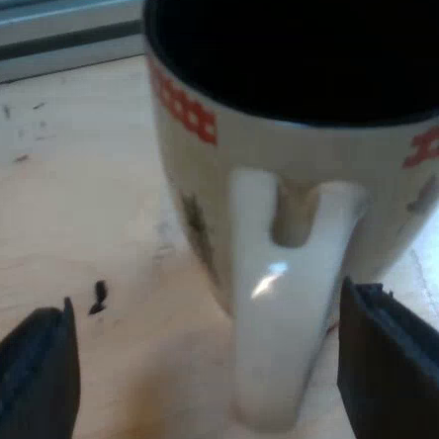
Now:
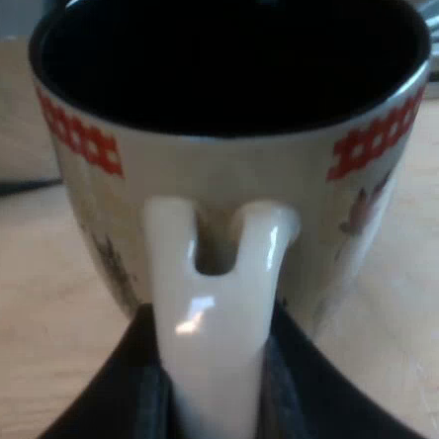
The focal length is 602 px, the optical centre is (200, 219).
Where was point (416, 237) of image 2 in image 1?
hidden
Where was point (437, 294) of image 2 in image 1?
hidden
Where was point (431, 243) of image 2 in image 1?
hidden
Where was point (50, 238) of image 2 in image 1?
out of view
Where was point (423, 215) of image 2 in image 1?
hidden
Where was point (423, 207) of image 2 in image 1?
hidden
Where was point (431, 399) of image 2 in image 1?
hidden
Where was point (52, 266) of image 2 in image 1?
out of view
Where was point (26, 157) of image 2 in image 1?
out of view
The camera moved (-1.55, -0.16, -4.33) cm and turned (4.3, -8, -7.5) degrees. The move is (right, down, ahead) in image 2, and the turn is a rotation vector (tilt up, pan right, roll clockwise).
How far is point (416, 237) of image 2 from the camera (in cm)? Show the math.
Match in image 1: hidden, so can't triangulate
Depth by eye ≈ 27.8 cm
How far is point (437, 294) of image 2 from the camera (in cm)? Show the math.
Match in image 1: hidden, so can't triangulate
Depth by eye ≈ 25.4 cm
